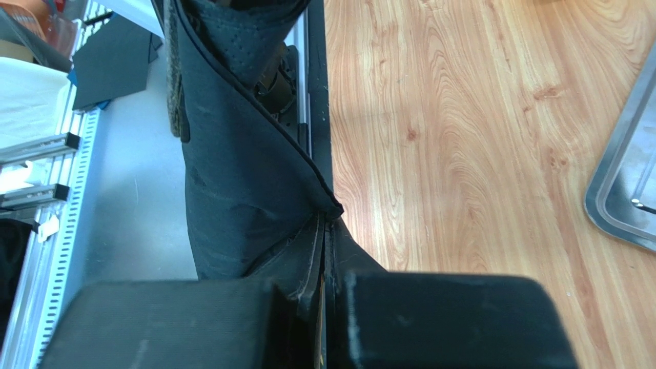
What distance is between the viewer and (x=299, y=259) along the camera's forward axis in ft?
0.307

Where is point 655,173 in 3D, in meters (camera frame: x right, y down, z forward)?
(0.350, -0.011, 0.346)

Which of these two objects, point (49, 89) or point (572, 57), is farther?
point (49, 89)

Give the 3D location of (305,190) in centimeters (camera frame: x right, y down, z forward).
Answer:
(-0.7, 0.3, 13.0)

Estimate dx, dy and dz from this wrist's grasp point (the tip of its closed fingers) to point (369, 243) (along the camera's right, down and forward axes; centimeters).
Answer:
(5.9, 6.1, 27.9)

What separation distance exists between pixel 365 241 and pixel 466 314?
1.334ft

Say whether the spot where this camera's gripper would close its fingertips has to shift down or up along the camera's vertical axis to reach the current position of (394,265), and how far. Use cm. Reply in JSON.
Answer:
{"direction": "down", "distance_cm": 8.5}

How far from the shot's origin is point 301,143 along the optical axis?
49.9 centimetres

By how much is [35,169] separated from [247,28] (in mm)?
865

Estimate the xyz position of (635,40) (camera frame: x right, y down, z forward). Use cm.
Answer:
(37.1, -17.0, 39.0)

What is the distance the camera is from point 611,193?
13.91 inches

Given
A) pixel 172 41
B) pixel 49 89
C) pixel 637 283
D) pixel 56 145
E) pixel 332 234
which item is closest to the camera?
pixel 172 41

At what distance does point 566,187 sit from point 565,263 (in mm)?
85

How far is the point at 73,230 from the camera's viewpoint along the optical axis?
616mm

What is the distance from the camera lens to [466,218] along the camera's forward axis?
39.7cm

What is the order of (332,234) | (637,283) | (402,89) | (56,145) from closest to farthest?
(332,234)
(637,283)
(402,89)
(56,145)

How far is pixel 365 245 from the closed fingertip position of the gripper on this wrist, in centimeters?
29.3

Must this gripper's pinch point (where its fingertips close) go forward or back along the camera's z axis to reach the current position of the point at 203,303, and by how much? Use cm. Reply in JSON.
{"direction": "back", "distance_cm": 11.7}

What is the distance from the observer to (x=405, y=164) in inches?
17.42

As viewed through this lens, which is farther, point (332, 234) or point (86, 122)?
point (86, 122)

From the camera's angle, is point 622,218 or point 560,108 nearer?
point 622,218

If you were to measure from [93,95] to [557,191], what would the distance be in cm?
85.4

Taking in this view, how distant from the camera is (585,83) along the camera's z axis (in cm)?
39.4

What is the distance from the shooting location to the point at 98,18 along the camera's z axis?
0.807 meters

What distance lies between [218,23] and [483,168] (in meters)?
0.395

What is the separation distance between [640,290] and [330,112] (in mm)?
413

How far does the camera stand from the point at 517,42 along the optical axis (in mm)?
438
